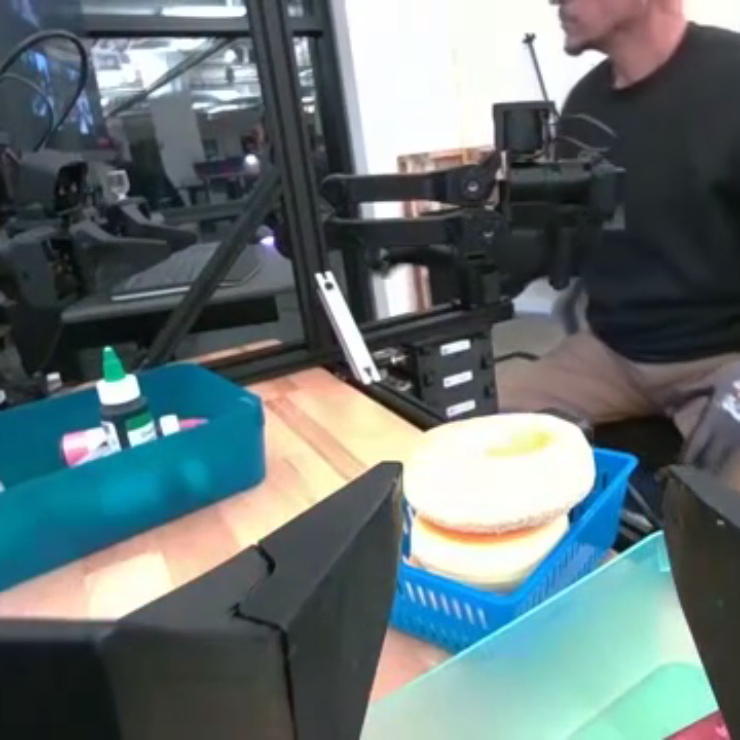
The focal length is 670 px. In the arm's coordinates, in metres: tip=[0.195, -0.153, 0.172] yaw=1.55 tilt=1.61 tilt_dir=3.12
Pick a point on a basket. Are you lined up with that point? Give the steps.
Basket: pixel (523, 566)
Spot straight below the gripper: below the picture
Error right in the picture: about 0.005 m
Error up in the picture: about 0.181 m
Picture right, in the arm's axes = (cos(yaw), sin(yaw)) = (cos(1.55), sin(1.55)) = (0.021, 1.000)
Picture up, in the arm's axes = (-sin(yaw), cos(yaw)) = (-1.000, 0.021)
Move = error right * picture right + error up * picture up = 0.005 * (0.021, 1.000) + 0.181 * (-1.000, 0.021) = (-0.181, 0.009) m
Target = tip + move = (0.195, -0.153) + (-0.181, 0.009) = (0.014, -0.144) m
Length of the move = sqrt((-0.181)^2 + 0.009^2) = 0.181 m
Lined up (within 0.02 m)? 0.181 >= 0.02, so no
